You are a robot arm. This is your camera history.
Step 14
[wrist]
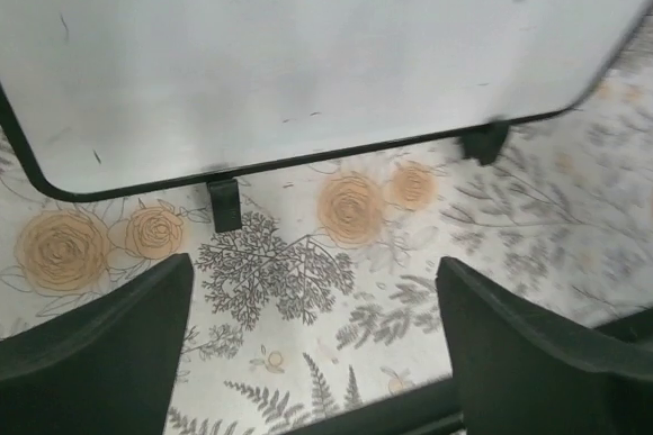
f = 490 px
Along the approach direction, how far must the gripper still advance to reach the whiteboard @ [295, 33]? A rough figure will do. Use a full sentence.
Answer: The whiteboard @ [295, 33] lies ahead of the gripper tips, along the gripper axis, by 82 millimeters.
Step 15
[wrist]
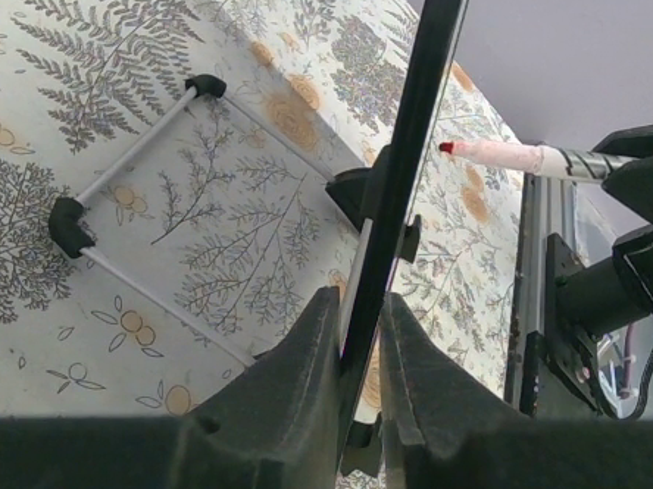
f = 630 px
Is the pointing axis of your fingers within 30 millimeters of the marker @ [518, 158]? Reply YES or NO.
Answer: NO
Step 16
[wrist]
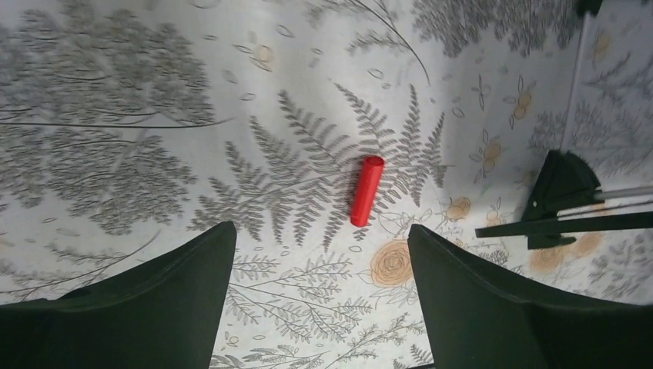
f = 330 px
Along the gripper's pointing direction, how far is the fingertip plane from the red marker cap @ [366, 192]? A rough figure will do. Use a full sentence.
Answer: The forward distance from the fingertips along the tool axis to the red marker cap @ [366, 192] is 38 millimeters.
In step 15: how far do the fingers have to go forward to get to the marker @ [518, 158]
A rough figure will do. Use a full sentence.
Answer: The remaining forward travel before the fingers are even with the marker @ [518, 158] is 63 millimeters.
